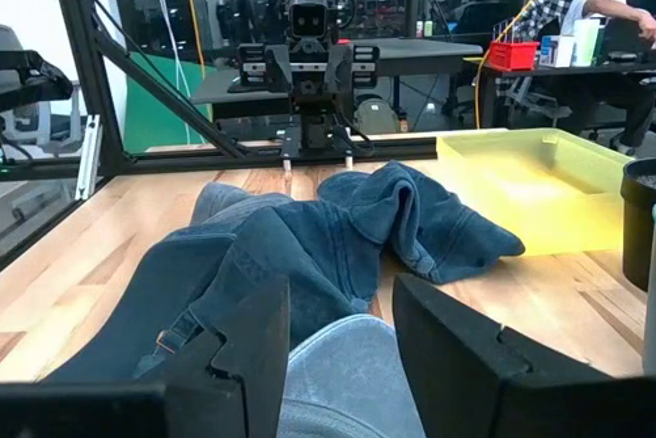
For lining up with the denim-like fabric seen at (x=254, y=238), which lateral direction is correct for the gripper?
left
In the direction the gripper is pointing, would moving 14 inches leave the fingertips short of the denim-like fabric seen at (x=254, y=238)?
No.
